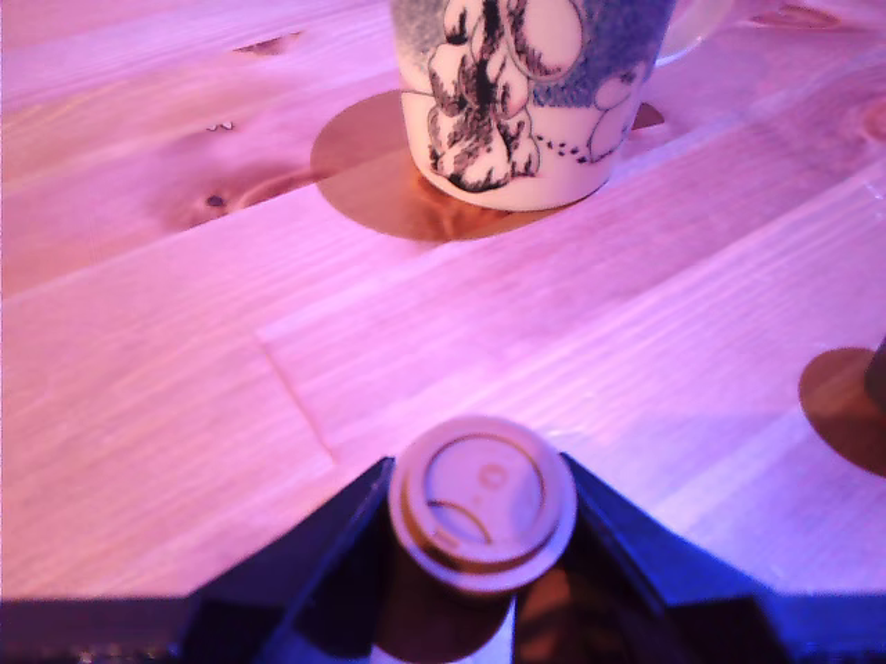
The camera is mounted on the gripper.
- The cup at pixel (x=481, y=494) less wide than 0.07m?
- yep
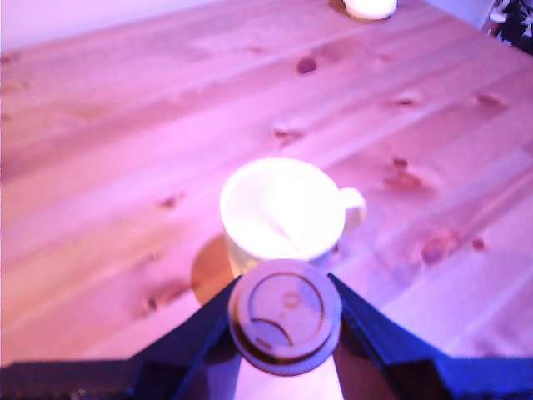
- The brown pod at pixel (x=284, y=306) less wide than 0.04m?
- yep
